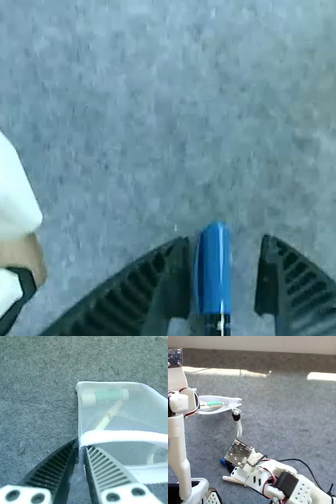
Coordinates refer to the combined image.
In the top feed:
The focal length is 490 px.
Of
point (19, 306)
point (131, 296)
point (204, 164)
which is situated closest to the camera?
point (131, 296)

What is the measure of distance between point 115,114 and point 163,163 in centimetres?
3.7

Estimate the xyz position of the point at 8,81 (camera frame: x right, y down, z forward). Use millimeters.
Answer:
(-82, -45, 266)

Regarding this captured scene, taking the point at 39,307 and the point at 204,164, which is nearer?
the point at 39,307

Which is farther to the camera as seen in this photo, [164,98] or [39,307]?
[164,98]

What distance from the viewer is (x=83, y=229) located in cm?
23.2

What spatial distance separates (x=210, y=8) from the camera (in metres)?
0.284

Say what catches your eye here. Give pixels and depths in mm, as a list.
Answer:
- blue marker (212, 277): 204 mm

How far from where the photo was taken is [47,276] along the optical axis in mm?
224

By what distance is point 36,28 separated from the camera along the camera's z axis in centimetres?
28.0

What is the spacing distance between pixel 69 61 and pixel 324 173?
14.6 centimetres

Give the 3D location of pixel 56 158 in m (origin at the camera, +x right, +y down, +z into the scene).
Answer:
(-0.054, -0.005, 0.247)

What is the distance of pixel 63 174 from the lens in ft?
0.799

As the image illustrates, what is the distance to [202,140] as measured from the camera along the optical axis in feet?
0.815

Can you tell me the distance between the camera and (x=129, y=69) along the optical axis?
0.267 m

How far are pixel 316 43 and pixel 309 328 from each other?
215 millimetres

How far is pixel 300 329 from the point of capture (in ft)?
0.301

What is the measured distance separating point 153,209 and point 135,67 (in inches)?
3.21
